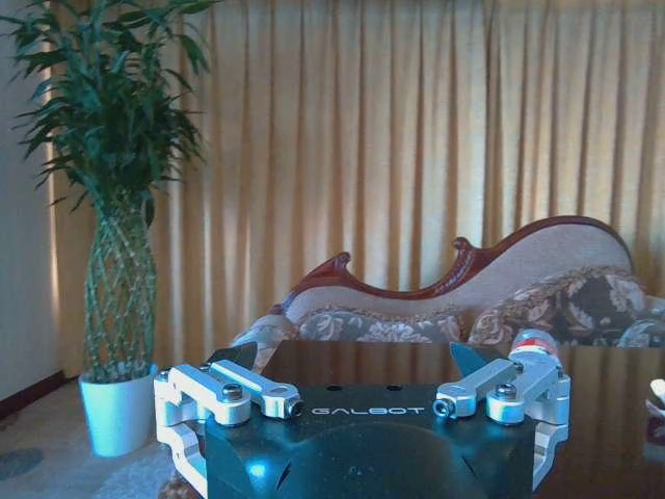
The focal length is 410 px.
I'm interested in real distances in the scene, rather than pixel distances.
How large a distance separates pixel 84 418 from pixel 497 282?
7.168ft

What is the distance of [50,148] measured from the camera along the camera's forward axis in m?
2.46

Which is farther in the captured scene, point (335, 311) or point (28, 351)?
point (28, 351)

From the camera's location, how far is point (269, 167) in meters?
2.48

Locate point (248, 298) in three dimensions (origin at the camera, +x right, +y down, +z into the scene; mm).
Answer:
(-537, 283, 2552)

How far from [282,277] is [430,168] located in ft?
3.64

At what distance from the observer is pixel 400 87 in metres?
2.41

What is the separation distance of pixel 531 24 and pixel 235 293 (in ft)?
7.86

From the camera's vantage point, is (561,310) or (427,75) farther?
(427,75)

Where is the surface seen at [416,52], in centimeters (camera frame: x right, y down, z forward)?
(47.7, -118.1, 239.7)

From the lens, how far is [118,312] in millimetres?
1886

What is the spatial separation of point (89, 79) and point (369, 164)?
145.5cm

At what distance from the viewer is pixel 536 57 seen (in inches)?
94.77

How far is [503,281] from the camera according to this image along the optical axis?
187.7cm

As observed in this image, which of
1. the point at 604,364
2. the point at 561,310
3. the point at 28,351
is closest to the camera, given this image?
the point at 604,364

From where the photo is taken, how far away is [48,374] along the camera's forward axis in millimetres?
2475

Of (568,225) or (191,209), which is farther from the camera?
(191,209)

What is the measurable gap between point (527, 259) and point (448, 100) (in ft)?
3.57

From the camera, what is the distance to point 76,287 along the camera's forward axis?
8.225ft

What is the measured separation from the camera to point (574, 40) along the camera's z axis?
7.852 feet

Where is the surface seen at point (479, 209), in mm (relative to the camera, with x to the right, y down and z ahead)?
(844, -257, 2387)

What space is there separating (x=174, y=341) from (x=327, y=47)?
2.02 m

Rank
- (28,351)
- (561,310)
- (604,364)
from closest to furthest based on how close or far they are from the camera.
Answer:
(604,364) → (561,310) → (28,351)
